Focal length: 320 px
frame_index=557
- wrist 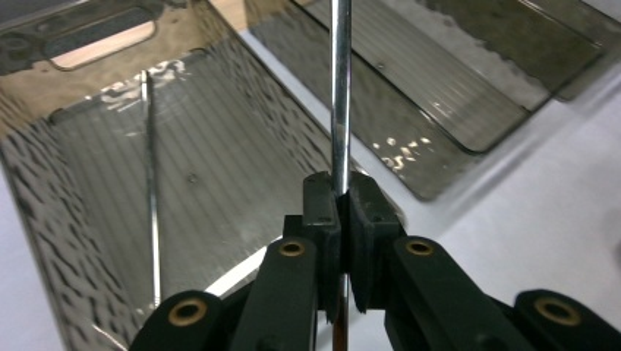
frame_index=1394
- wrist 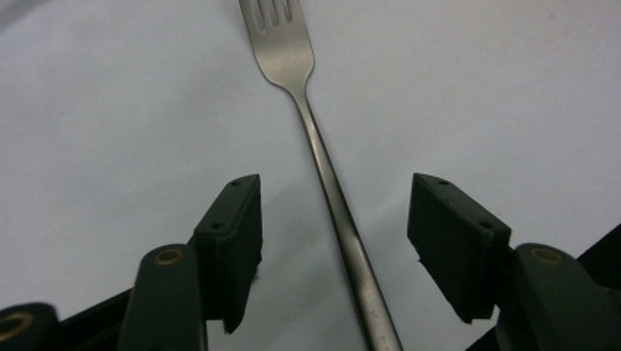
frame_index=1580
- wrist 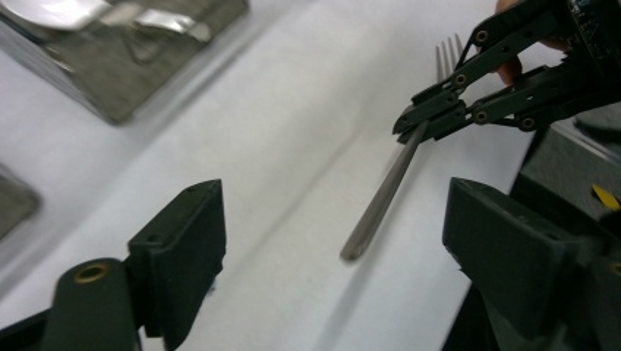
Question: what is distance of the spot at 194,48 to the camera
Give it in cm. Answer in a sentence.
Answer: The camera sees the spot at 194,48 at a depth of 23.2cm.

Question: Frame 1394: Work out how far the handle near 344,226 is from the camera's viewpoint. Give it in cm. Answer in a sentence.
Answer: The handle near 344,226 is at a depth of 12.8cm.

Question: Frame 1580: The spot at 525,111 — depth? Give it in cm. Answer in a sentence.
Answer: The camera sees the spot at 525,111 at a depth of 16.6cm.

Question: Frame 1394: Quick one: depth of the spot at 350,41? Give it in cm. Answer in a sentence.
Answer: The spot at 350,41 lies at roughly 13.3cm from the camera.

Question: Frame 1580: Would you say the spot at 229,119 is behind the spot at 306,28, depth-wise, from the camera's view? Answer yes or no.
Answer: No.

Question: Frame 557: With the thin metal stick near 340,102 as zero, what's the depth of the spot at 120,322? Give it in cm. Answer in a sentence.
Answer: Measured from the camera, the spot at 120,322 sits behind the thin metal stick near 340,102 by 8.6cm.

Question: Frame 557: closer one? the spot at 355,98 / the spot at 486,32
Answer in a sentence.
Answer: When the spot at 355,98 and the spot at 486,32 are compared by distance to the camera, the closer is the spot at 355,98.

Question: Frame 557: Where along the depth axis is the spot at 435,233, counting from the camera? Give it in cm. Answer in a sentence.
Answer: The spot at 435,233 lies at roughly 23.6cm from the camera.

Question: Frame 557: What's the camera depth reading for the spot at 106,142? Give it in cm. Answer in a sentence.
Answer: The spot at 106,142 sits 25.8cm from the camera.

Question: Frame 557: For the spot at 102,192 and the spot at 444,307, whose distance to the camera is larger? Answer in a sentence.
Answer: Between the spot at 102,192 and the spot at 444,307, the greater distance from the camera belongs to the spot at 102,192.

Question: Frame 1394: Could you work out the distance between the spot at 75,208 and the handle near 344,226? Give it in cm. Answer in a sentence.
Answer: Measured in 3D, the distance from the spot at 75,208 to the handle near 344,226 is 10.7cm.

